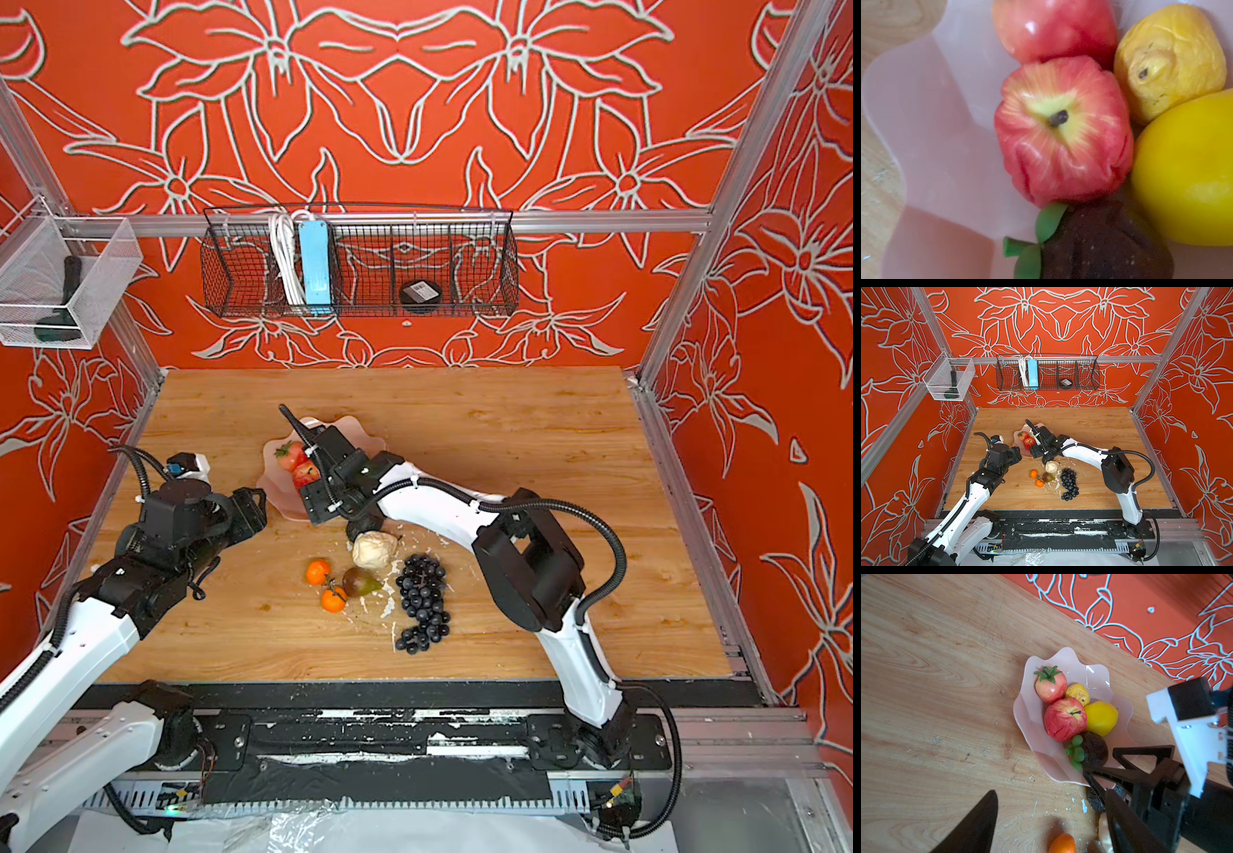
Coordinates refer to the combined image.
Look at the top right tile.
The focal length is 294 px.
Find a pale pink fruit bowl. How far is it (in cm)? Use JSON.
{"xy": [926, 113], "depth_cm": 16.6}
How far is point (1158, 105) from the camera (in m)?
0.141
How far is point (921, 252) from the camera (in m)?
0.144
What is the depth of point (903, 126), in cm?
15.6
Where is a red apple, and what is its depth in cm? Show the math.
Position in the image: (1064, 132)
Edge pixels: (999, 142), (1129, 118)
Size in pixels = sqrt((1129 - 999)^2 + (142 - 118)^2) = 132 px
True size: about 5.9 cm
Depth = focal length * true size / size in pixels = 294 * 5.9 / 132 = 13.1 cm
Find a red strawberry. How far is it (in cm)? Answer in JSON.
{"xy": [1054, 9], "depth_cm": 13.4}
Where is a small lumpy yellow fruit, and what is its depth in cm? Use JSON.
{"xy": [1169, 59], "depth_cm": 13.2}
